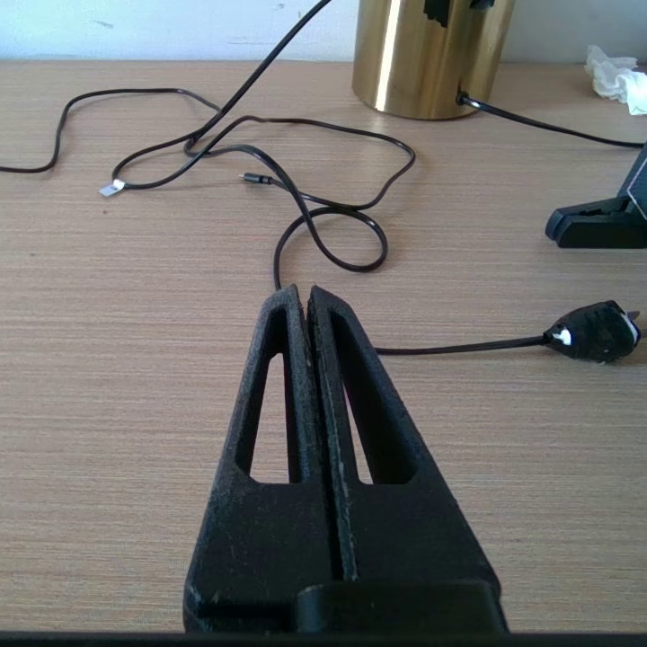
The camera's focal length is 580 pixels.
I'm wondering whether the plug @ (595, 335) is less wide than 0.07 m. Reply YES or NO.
YES.

